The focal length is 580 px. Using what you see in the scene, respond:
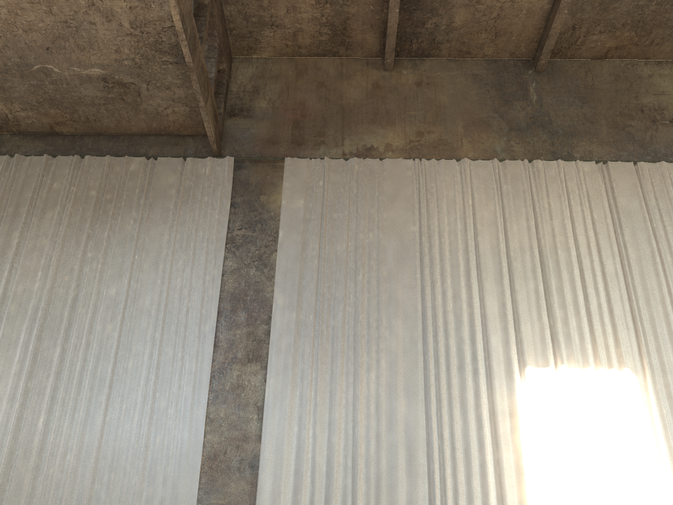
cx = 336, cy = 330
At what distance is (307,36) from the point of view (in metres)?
12.0

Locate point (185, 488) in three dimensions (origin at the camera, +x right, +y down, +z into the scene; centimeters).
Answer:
(-225, 236, 861)

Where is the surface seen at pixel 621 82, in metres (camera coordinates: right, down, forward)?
(5.97, -5.19, 12.10)

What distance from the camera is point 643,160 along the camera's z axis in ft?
36.9

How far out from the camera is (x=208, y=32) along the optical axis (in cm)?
1109

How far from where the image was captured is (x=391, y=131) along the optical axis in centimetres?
1160

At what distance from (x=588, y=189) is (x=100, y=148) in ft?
31.1

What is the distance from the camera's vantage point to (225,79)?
11.9 meters

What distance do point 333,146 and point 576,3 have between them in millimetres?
5445

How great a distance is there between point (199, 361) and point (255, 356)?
0.92 m

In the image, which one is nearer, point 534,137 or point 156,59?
point 156,59

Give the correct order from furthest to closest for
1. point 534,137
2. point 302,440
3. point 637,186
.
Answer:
point 534,137
point 637,186
point 302,440

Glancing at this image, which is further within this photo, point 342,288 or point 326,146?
point 326,146

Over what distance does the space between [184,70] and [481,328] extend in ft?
22.4

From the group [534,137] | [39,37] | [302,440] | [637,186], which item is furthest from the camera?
[534,137]

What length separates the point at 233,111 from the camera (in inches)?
466

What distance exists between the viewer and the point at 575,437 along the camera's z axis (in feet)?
28.9

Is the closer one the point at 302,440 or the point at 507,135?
the point at 302,440

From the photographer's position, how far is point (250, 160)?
37.2 feet

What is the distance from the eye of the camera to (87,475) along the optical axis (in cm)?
872

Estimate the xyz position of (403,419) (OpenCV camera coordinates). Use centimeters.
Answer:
(104, 139, 902)

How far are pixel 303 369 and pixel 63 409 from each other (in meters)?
3.83

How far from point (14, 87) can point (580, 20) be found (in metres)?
11.0
